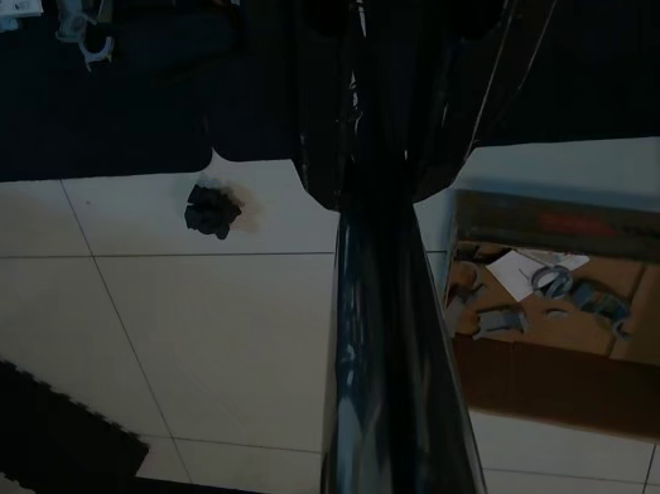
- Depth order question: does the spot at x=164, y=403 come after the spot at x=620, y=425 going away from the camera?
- Yes.
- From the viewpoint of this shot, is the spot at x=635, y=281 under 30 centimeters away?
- No.
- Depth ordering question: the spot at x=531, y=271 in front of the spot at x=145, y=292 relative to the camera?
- Yes.
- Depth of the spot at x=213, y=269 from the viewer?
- About 84.6 centimeters.
